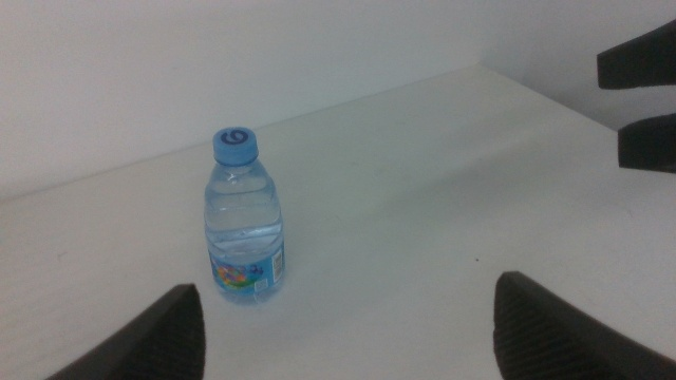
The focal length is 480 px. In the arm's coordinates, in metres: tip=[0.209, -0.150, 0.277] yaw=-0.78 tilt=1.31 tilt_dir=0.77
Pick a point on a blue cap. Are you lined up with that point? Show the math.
Blue cap: pixel (236, 147)
Where the gripper would land, going straight down: below the image
Offset right in the image ≈ -0.071 m
Offset up in the image ≈ 0.225 m
Image right, in the arm's axes = (cos(yaw), sin(yaw)) = (cos(-0.78), sin(-0.78)) = (0.711, -0.703)
Image up, in the arm's axes = (-sin(yaw), cos(yaw)) = (0.703, 0.711)
Move = offset right × image right + offset up × image up = -0.071 × (0.711, -0.703) + 0.225 × (0.703, 0.711) = (0.108, 0.210) m
New position = tip + move = (0.209, -0.150) + (0.108, 0.210) = (0.317, 0.060) m
Length of the move = √(0.108² + 0.210²) = 0.236 m
Lined up (within 0.02 m)? 0.236 ≥ 0.02, so no
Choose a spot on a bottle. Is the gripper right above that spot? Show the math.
Bottle: pixel (243, 211)
Where the gripper would land, going straight down: below the image
Offset right in the image ≈ -0.067 m
Offset up in the image ≈ 0.215 m
Image right, in the arm's axes = (cos(yaw), sin(yaw)) = (cos(-0.78), sin(-0.78)) = (0.711, -0.703)
Image up, in the arm's axes = (-sin(yaw), cos(yaw)) = (0.703, 0.711)
Move = offset right × image right + offset up × image up = -0.067 × (0.711, -0.703) + 0.215 × (0.703, 0.711) = (0.104, 0.200) m
New position = tip + move = (0.209, -0.150) + (0.104, 0.200) = (0.313, 0.050) m
Length of the move = √(0.104² + 0.200²) = 0.225 m
Lined up (within 0.02 m)? 0.225 ≥ 0.02, so no
